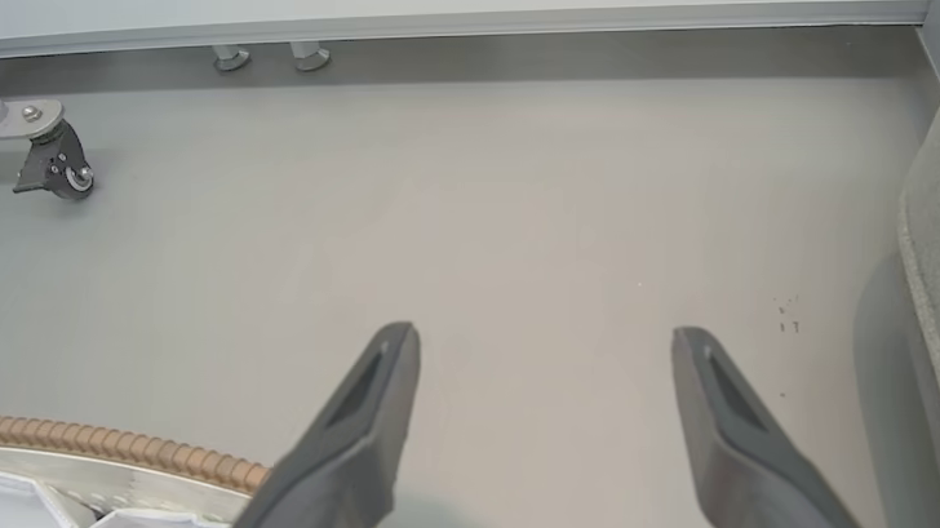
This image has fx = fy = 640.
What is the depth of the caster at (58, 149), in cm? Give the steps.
True size: about 6.3 cm
Edges: (53, 192), (62, 120)
Size in pixels = sqrt((62 - 53)^2 + (192 - 120)^2) = 73 px
Distance from the camera = focal length * true size / size in pixels = 640 * 6.3 / 73 = 55.2 cm
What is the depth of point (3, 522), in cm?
28.2
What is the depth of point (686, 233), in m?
0.462
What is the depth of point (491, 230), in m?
0.486
